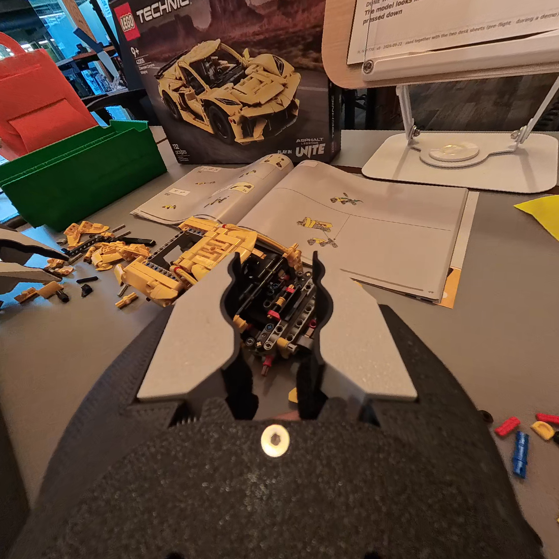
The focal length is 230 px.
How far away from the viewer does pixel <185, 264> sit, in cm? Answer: Around 20.4 cm.
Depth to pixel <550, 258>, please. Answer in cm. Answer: It's roughly 21.2 cm from the lens.
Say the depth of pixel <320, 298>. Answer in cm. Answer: Around 10.4 cm.
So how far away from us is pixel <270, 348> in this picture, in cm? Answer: The camera is 18.0 cm from pixel <270, 348>.
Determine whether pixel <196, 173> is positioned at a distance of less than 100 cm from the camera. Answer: Yep
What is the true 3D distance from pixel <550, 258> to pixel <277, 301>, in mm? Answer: I'd say 250 mm.
